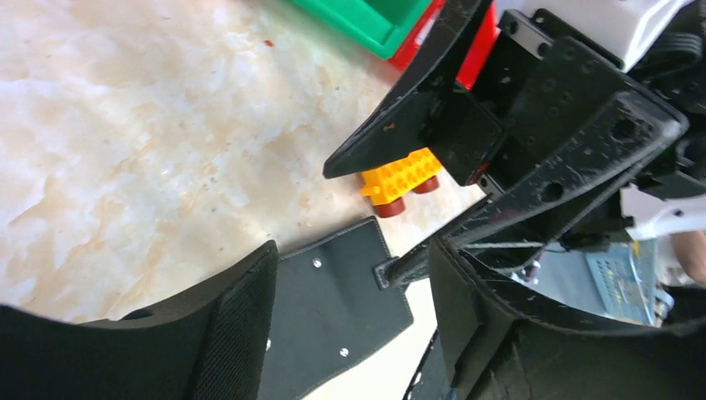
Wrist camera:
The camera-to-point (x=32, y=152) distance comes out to 17 cm.
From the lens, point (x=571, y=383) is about 6 cm away.
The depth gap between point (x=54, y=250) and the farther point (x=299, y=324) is 8 cm.
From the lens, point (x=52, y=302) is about 17 cm away.
